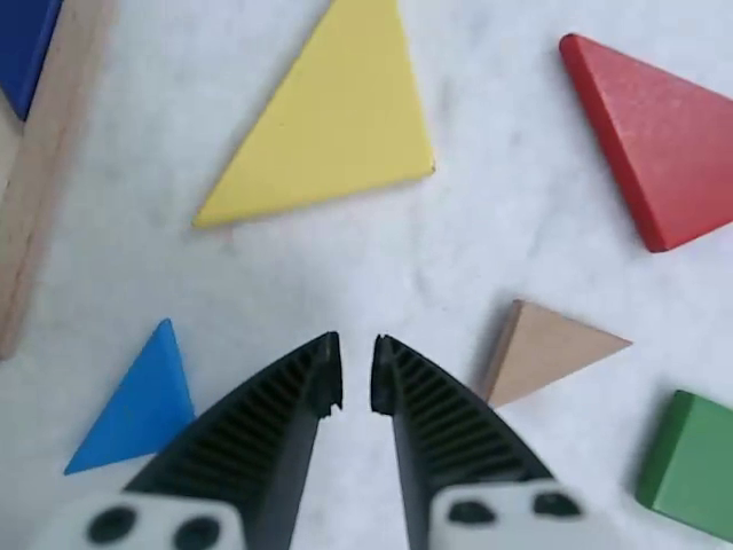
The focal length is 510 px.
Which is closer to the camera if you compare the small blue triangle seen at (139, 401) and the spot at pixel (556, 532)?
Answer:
the spot at pixel (556, 532)
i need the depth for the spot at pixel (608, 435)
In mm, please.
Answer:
~153 millimeters
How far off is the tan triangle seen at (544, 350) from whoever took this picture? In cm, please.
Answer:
~14.5 centimeters
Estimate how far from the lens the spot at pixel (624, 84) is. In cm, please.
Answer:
~14.8 centimeters
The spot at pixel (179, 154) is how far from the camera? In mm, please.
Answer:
~150 millimeters
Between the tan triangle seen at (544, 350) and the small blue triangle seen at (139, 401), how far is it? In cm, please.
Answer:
~11.4 centimeters
